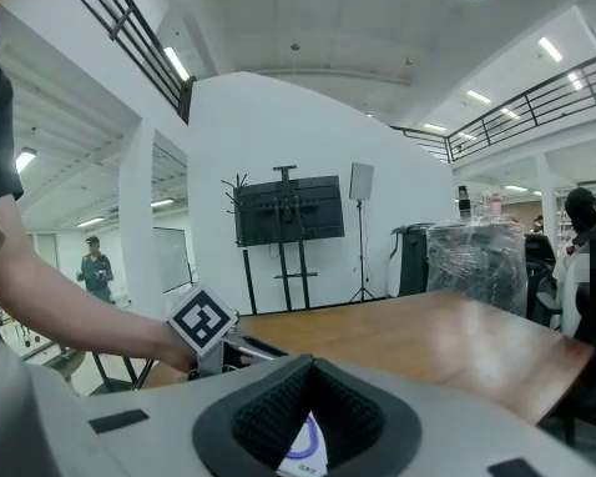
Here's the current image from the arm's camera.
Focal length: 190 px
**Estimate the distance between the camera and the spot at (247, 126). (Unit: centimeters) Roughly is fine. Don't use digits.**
two hundred thirty-two centimetres

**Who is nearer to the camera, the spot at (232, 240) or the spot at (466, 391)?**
the spot at (466, 391)

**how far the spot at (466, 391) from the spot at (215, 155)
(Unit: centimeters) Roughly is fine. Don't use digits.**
two hundred eighty-five centimetres

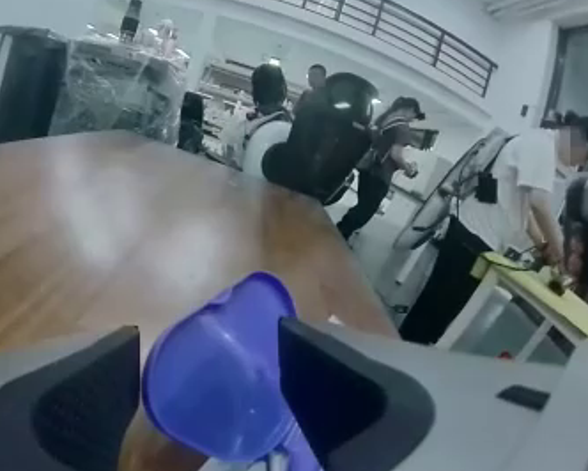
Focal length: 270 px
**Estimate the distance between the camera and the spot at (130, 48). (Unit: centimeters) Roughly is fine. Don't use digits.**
eighty-one centimetres

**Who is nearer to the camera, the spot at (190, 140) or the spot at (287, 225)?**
the spot at (287, 225)

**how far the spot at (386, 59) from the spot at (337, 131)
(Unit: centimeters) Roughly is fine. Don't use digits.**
four hundred five centimetres

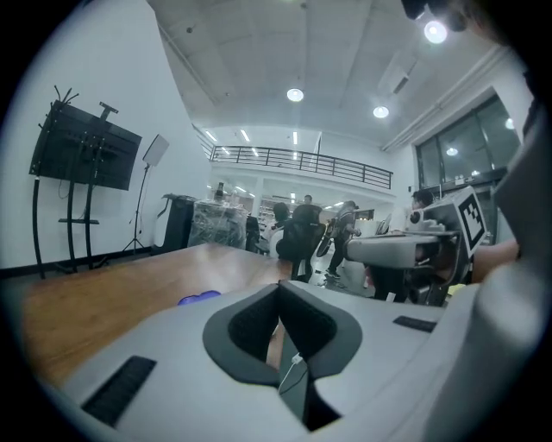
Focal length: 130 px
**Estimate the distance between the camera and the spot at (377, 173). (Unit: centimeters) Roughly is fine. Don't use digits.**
four hundred forty-two centimetres

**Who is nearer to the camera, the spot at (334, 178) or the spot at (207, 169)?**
the spot at (207, 169)

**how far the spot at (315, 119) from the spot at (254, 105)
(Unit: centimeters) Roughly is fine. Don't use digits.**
two hundred fifty-one centimetres

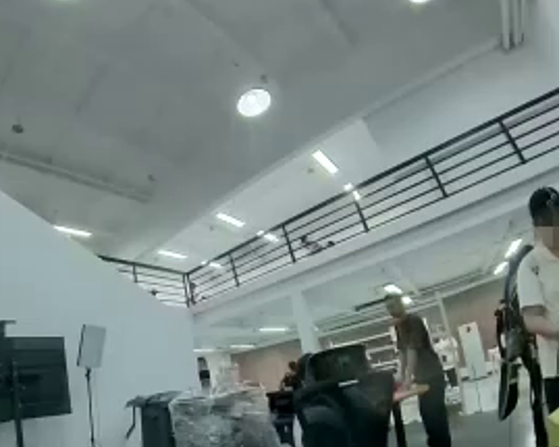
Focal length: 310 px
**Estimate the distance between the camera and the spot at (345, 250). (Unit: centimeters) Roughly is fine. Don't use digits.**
four hundred ninety-seven centimetres

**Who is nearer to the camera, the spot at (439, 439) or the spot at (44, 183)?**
the spot at (439, 439)

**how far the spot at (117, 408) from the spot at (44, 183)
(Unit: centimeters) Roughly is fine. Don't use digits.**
five hundred thirty-eight centimetres

